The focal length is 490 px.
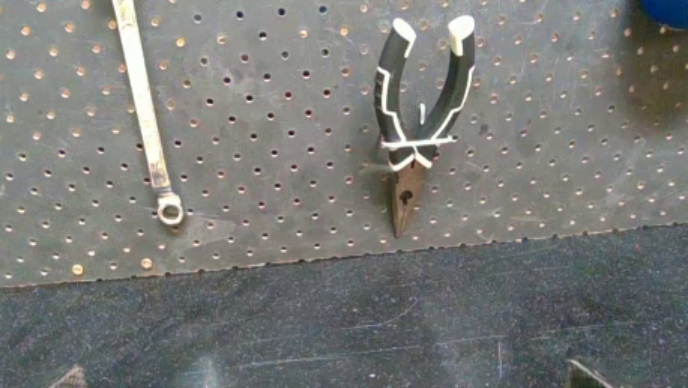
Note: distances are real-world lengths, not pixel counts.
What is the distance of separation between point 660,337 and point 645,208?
0.134 m

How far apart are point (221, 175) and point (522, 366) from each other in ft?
0.755

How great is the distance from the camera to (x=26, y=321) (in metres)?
0.323

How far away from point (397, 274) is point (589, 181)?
0.167 meters

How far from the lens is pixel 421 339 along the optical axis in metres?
0.308

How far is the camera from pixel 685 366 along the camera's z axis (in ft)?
0.949

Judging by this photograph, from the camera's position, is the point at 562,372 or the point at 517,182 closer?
the point at 562,372

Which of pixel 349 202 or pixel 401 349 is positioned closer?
pixel 401 349

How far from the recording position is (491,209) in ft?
1.269

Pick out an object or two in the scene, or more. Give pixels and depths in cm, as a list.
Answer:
- wrench (137,77): 30.0 cm

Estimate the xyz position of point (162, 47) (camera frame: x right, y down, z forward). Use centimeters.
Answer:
(-11.4, -9.2, 30.2)

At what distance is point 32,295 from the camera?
347 millimetres

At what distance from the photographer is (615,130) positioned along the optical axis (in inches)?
14.71

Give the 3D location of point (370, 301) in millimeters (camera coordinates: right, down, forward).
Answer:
(18, 75, 340)

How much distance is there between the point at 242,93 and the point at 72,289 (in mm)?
198

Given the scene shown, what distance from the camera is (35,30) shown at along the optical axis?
0.940 ft

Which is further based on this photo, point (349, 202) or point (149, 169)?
point (349, 202)

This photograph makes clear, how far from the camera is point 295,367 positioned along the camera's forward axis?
0.289m
